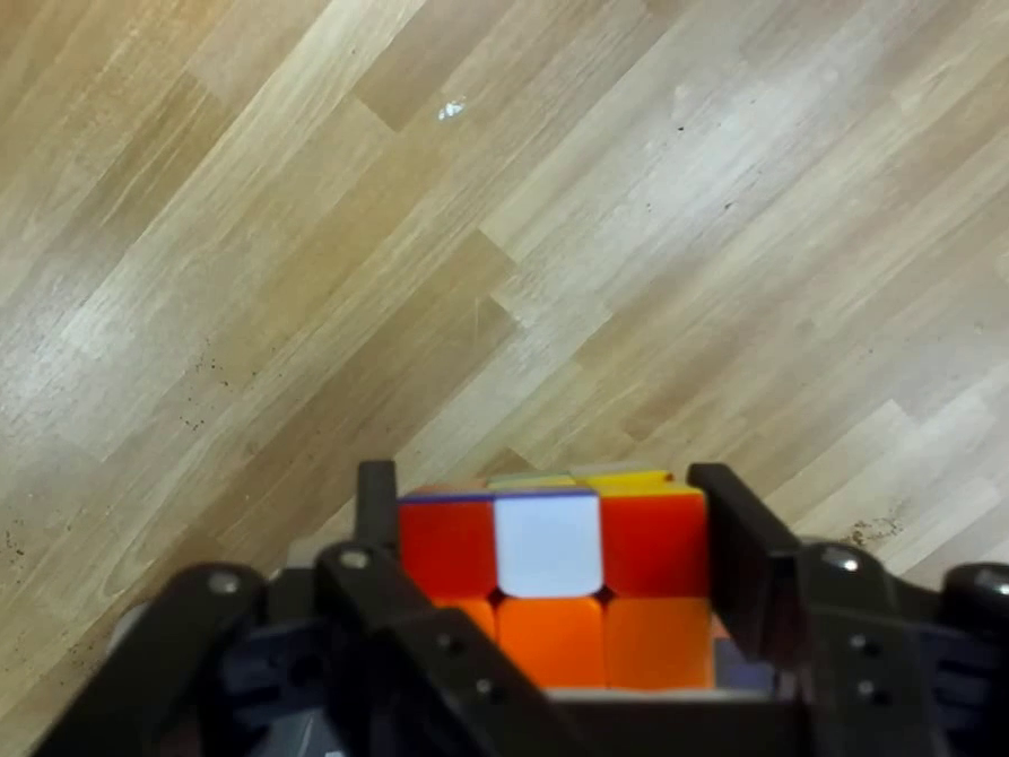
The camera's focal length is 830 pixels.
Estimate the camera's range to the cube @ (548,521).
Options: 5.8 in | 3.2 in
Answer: 5.8 in
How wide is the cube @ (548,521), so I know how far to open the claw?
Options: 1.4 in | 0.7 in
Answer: 0.7 in
